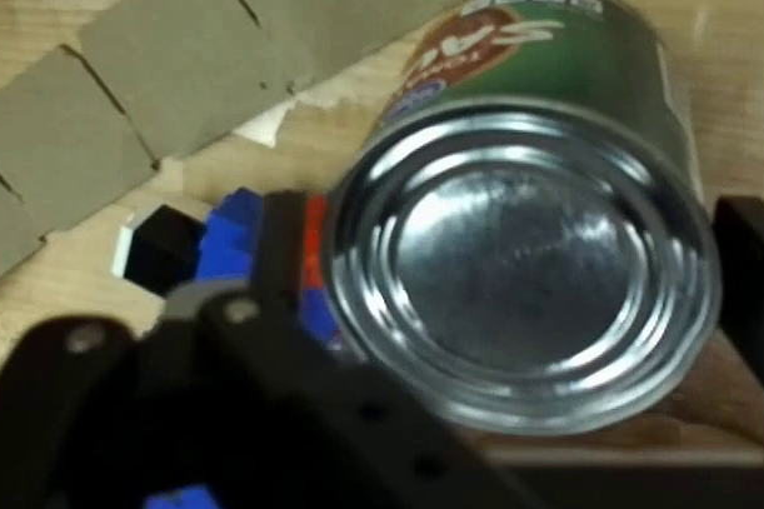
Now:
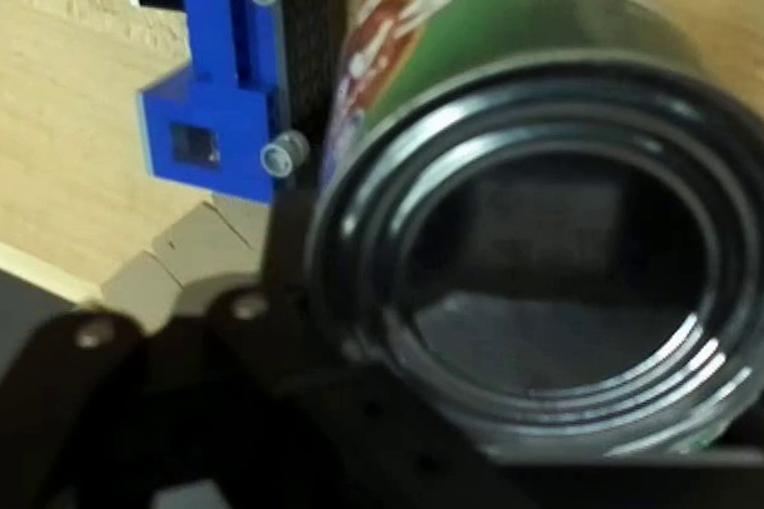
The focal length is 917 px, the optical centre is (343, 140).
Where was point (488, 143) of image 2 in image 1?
moved
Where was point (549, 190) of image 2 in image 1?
moved
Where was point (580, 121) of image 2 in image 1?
moved
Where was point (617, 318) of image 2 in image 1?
moved
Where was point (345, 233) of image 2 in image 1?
moved
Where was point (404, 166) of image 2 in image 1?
moved
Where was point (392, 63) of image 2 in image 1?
moved
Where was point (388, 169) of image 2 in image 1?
moved
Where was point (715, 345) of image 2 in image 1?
moved
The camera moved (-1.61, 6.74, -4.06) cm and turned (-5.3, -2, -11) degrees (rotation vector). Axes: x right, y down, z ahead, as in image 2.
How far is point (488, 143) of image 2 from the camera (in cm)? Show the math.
Same point in image 1: it moved, so can't triangulate
Estimated depth ≈ 12.0 cm
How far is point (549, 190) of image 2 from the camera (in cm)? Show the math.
Same point in image 1: it moved, so can't triangulate
Estimated depth ≈ 12.4 cm
